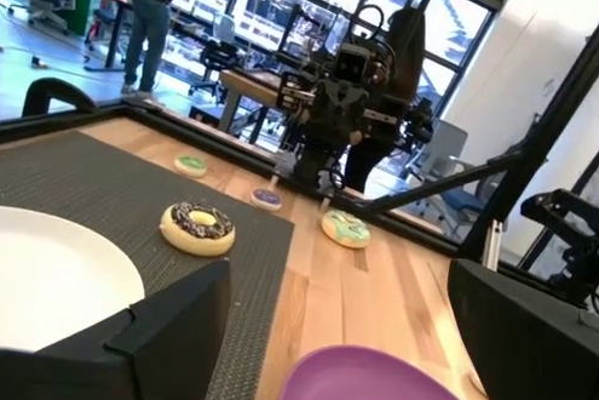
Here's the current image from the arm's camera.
Should a rope on the white-iced mini donut at [190, 165] be pulled leftwards to centre it in the frame? -> No.
From the viewpoint of someone looking out from the camera, is the small cream donut at [196, 227] on their right or left? -> Left.
If you stood where the camera is, facing the same way, which way, left or right, would you turn your head to look straight at the white-iced mini donut at [190, 165]? -> Left.
Would it be incorrect to say the white-iced mini donut at [190, 165] sits farther from the lens than the small cream donut at [196, 227]? -> No.
